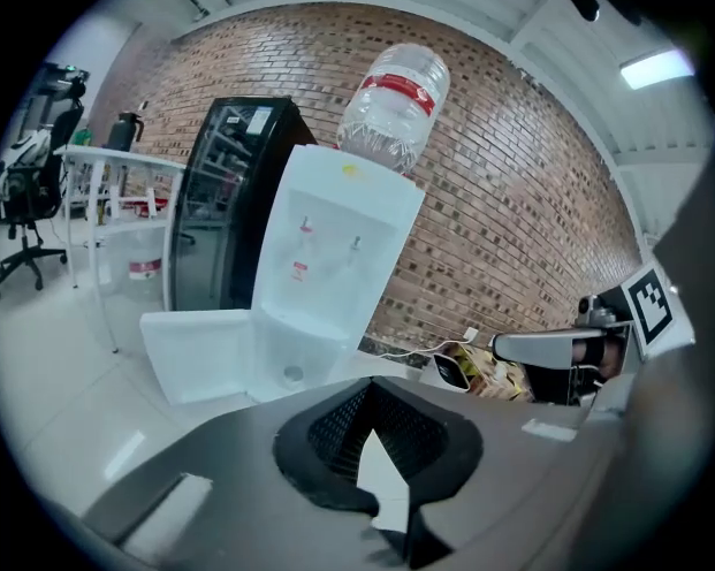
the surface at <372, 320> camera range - 40 inches
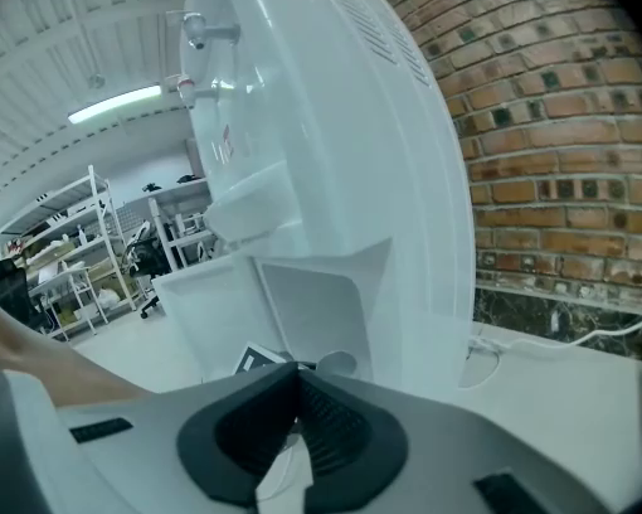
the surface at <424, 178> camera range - 5 inches
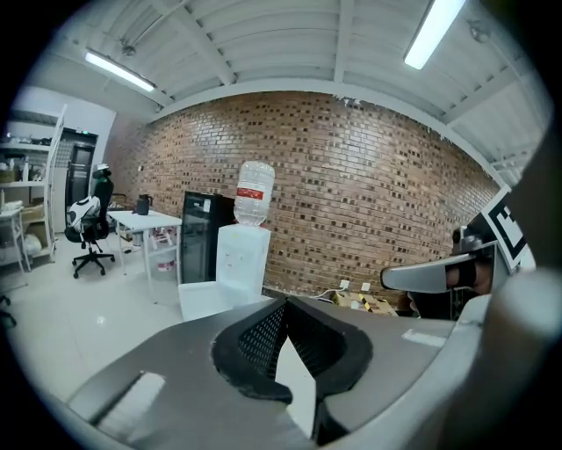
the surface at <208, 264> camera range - 41 inches
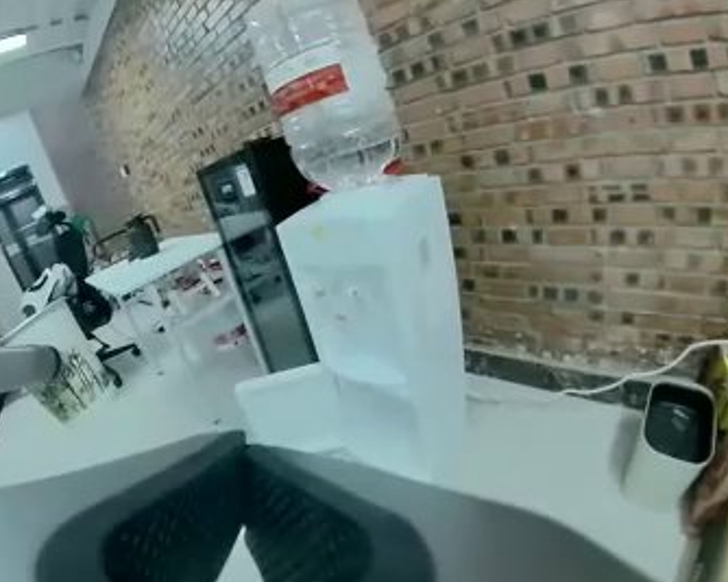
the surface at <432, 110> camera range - 37 inches
